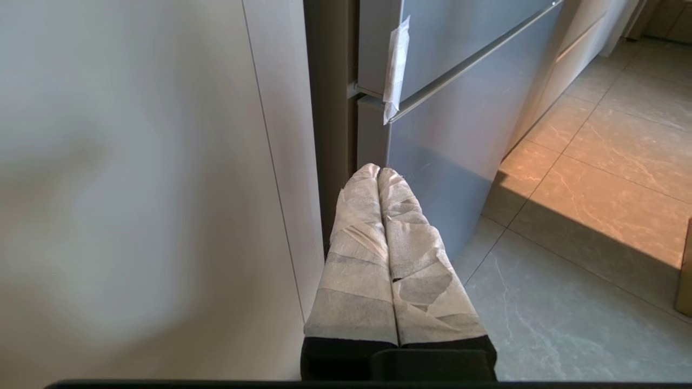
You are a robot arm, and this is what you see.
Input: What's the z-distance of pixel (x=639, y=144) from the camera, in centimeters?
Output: 161.1 centimeters
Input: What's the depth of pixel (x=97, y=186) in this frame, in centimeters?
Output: 24.0 centimeters
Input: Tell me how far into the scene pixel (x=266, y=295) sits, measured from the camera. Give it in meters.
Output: 0.495 meters
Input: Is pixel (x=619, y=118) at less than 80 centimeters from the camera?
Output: no
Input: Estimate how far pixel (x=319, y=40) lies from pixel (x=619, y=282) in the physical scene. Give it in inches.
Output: 50.0 inches
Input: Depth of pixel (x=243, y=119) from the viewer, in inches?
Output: 12.4 inches
